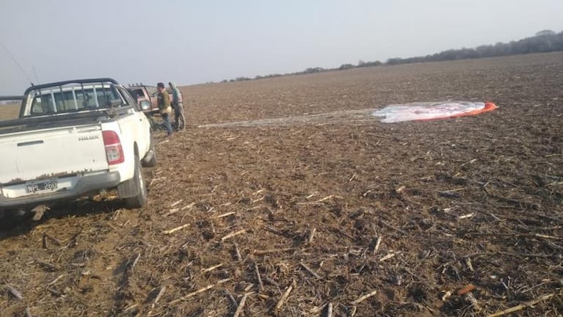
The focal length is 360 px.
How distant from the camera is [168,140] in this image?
1177cm

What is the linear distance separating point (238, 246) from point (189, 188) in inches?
101

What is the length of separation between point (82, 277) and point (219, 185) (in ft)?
9.76

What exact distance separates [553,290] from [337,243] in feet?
6.37

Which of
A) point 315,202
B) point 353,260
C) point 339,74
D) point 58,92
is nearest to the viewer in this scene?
point 353,260

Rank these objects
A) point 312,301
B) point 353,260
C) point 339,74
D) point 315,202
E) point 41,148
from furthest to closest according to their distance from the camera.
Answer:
point 339,74, point 315,202, point 41,148, point 353,260, point 312,301

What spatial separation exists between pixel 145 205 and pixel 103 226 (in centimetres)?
81

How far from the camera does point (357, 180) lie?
616 centimetres

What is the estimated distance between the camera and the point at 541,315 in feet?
9.11

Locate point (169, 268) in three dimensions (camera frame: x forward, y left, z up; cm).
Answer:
(382, 118, -116)

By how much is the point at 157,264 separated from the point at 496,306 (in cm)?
322

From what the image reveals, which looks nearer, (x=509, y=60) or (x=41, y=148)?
(x=41, y=148)

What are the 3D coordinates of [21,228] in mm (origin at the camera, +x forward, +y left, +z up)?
(5191, 3723, -1004)

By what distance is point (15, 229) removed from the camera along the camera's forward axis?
5.18m

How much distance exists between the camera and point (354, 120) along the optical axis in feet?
41.0

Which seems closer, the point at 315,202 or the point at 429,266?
the point at 429,266

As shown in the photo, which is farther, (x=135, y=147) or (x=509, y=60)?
(x=509, y=60)

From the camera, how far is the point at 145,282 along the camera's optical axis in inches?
141

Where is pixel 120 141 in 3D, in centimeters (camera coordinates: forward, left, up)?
(463, 206, 21)

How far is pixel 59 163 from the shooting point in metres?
4.46

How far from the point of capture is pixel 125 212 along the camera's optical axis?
5531 millimetres

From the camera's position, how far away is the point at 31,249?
4516mm

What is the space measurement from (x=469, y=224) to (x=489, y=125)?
6.41m
